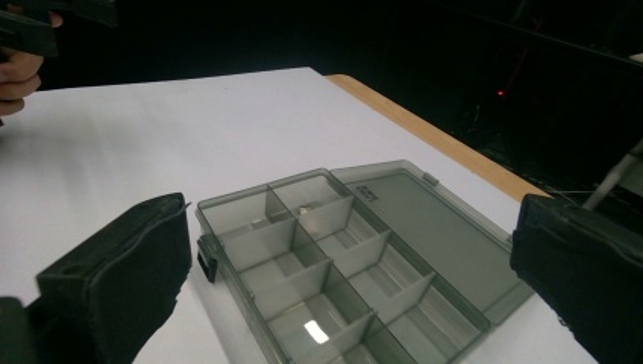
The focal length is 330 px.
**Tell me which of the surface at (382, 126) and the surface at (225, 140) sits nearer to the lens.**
surface at (225, 140)

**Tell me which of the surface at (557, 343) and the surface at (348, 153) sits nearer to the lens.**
surface at (557, 343)

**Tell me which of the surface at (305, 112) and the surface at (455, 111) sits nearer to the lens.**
surface at (305, 112)

